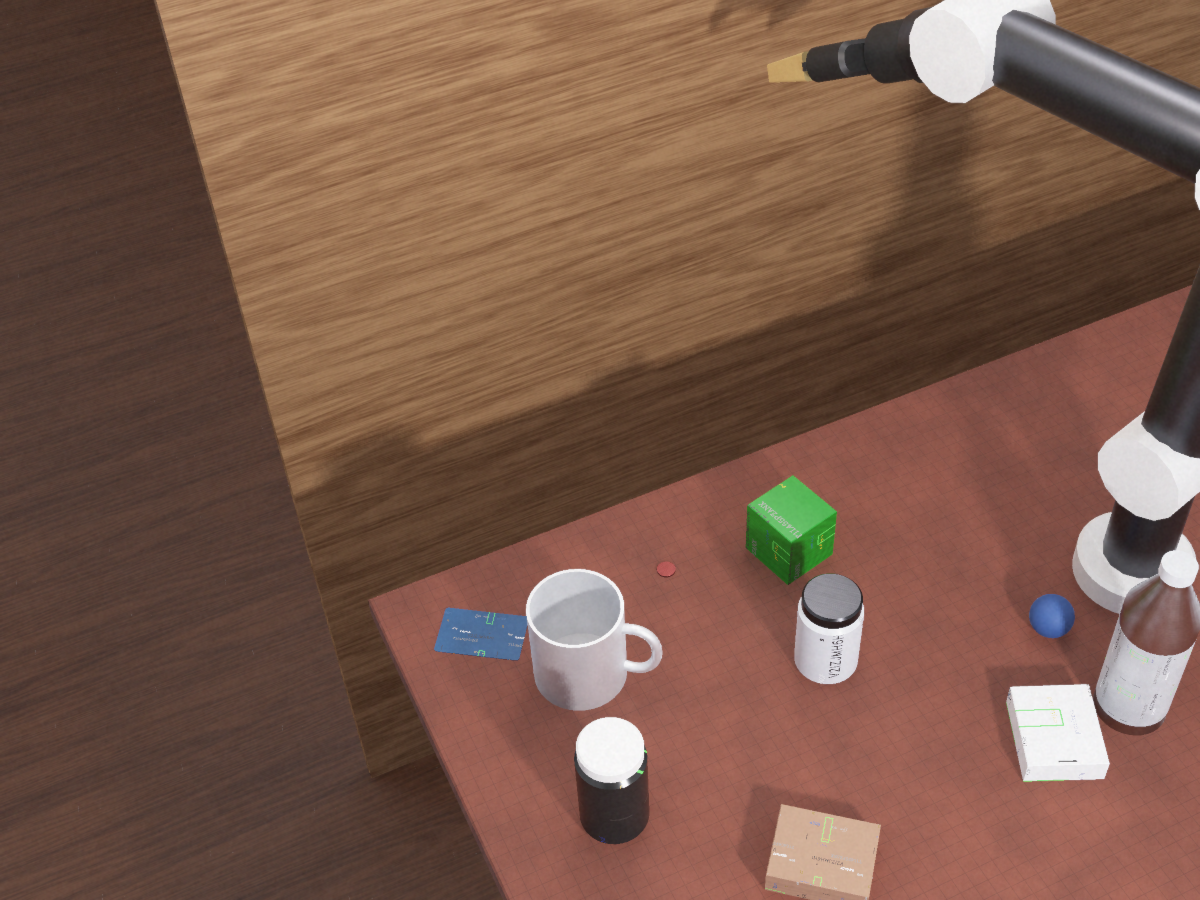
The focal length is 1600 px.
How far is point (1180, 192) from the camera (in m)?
2.293
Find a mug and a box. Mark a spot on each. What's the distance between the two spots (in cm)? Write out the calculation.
Mug: at (579, 621), depth ≈ 156.9 cm
Box: at (790, 529), depth ≈ 157.8 cm
Gap across the image ≈ 22.6 cm
Depth gap = 157.8 - 156.9 = 0.9 cm
Total distance = √(gap across the image² + depth gap²) = √(22.6² + 0.9²) = 22.6 cm
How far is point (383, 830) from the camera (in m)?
2.341
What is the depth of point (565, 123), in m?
1.727
